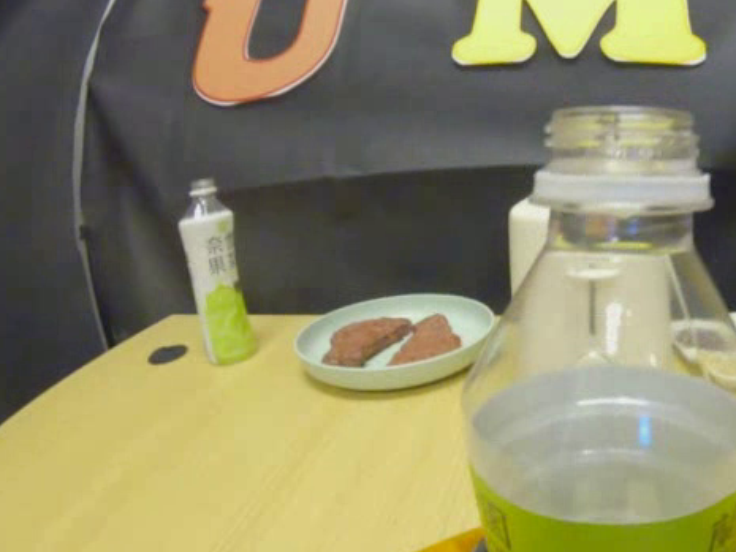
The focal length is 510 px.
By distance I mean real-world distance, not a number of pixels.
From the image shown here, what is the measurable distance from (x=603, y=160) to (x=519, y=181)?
51.9 cm

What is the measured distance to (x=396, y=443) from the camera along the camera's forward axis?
0.346m

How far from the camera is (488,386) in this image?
0.315 ft

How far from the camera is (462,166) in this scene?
605mm

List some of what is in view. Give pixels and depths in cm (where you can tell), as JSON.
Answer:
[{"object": "white container", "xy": [524, 238], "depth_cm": 35.3}, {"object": "round wooden table", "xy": [155, 500]}, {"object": "plate", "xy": [394, 340], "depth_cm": 52.3}, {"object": "uncapped clear bottle", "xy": [614, 423]}]

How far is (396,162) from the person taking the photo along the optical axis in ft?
2.089

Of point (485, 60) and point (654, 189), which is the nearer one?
point (654, 189)

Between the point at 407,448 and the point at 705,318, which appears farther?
the point at 407,448

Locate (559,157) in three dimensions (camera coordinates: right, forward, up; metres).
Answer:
(0.036, 0.094, 0.028)

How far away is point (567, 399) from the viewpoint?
0.081m

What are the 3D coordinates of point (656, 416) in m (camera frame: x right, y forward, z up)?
(0.047, 0.072, -0.027)

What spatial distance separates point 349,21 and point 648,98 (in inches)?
16.78

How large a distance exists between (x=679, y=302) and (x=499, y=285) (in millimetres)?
546

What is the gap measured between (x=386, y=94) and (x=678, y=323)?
24.22 inches

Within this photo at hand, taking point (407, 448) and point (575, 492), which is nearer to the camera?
point (575, 492)

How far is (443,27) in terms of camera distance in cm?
58.7

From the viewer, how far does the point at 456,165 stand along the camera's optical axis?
60.8 centimetres

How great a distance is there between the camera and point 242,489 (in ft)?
1.017
